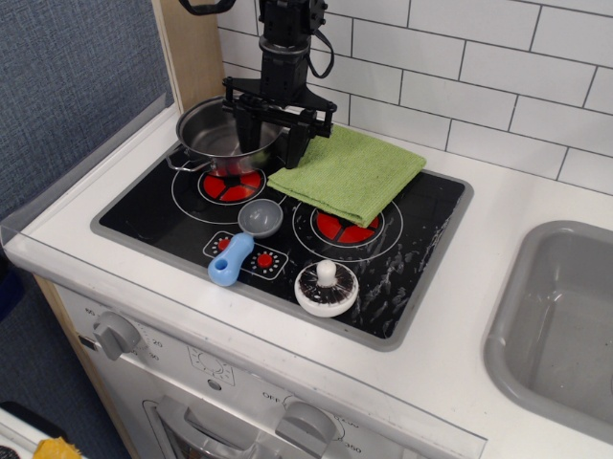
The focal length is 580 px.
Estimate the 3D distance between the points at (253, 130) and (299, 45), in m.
0.093
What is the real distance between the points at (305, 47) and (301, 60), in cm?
1.8
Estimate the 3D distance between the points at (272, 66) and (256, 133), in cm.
7.9
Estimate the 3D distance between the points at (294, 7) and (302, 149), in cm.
12.1
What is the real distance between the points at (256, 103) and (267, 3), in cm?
9.6
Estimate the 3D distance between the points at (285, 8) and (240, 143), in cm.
13.2
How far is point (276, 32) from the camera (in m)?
0.456
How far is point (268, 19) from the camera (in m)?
0.453
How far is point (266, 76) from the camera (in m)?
0.481
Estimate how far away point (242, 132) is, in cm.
51.8
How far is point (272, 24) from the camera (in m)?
0.454
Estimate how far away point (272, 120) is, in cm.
51.2
